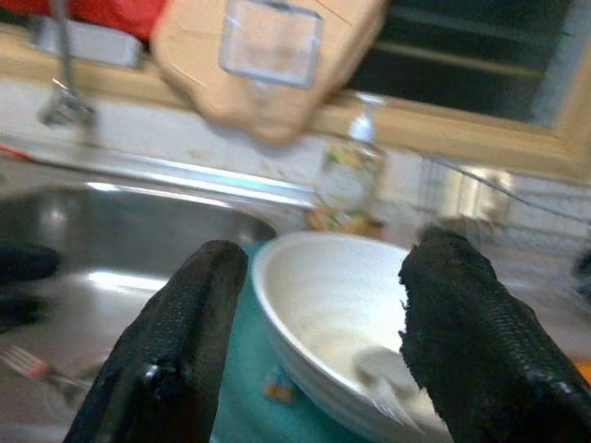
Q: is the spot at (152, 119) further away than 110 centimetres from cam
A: no
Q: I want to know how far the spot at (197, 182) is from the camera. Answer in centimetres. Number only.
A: 58.4
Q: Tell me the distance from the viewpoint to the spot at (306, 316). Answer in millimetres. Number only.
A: 246
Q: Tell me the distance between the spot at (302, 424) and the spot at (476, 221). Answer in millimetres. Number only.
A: 382
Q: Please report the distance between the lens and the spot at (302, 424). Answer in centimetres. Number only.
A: 19.0
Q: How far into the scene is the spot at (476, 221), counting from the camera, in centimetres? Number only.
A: 47.9
